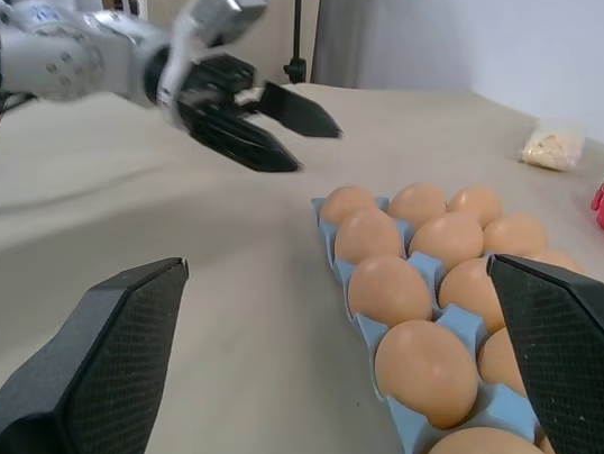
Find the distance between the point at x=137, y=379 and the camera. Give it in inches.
Approximately 3.0 inches.
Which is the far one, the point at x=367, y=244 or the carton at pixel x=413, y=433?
The point at x=367, y=244.
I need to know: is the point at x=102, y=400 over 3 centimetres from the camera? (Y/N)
Y.
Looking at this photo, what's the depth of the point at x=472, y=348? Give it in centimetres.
Approximately 20.3 centimetres.
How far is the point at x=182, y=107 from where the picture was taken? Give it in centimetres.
Approximately 30.0 centimetres.
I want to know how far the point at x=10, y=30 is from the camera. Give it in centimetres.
Approximately 27.6 centimetres.
